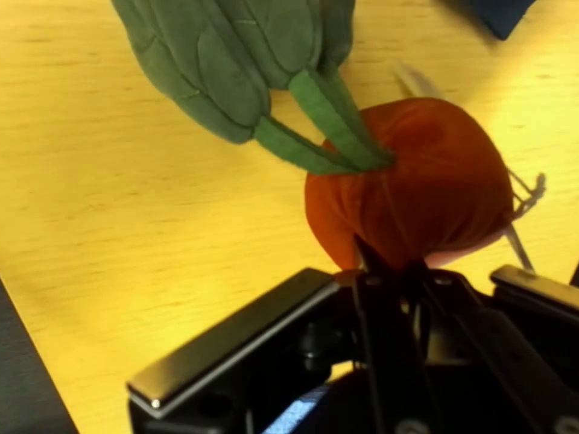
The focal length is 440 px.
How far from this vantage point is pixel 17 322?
1.237 metres

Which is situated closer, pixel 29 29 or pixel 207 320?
pixel 29 29

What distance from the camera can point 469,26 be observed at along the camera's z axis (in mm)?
252

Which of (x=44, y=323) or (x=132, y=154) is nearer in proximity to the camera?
(x=132, y=154)

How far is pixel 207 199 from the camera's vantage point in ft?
0.893

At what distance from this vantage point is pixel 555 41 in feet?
0.893

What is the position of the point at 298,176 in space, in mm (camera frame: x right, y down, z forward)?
(6, -25, 279)

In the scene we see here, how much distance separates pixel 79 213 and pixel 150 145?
0.058 meters

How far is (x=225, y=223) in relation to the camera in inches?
11.23

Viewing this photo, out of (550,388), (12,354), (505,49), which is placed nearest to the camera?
(550,388)

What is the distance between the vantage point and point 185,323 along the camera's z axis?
325 millimetres

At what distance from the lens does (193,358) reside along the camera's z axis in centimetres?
9.6

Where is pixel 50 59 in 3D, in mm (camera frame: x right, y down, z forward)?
(-110, -73, 209)

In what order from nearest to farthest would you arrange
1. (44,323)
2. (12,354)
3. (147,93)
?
(147,93) → (44,323) → (12,354)

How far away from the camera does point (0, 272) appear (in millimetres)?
264

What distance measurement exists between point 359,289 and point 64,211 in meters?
0.197

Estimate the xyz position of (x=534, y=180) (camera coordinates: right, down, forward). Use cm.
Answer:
(19.0, -2.8, 33.6)

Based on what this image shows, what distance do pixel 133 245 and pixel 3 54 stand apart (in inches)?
4.76

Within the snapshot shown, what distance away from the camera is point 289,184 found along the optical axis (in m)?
0.282

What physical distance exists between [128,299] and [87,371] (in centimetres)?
7.3

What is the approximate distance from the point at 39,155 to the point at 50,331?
0.128 meters

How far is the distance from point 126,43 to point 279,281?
7.30 inches

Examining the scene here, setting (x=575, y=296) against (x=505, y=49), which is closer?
(x=575, y=296)
